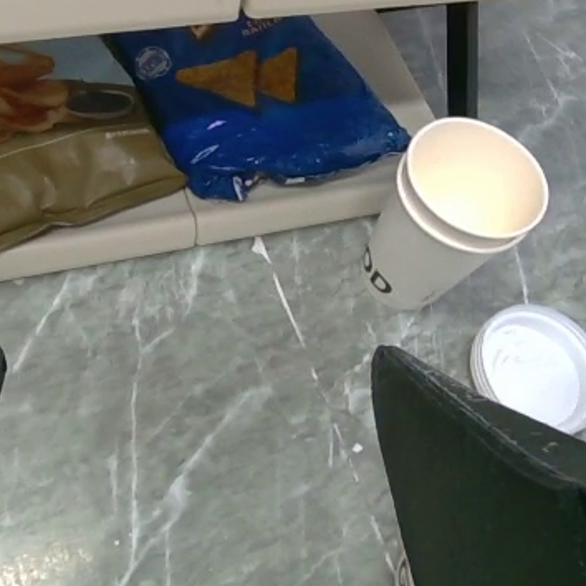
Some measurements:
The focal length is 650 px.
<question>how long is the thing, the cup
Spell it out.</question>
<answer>Thirteen centimetres.</answer>
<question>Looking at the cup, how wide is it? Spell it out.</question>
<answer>Eight centimetres.</answer>
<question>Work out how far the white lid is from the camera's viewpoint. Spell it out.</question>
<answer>Forty-six centimetres.</answer>
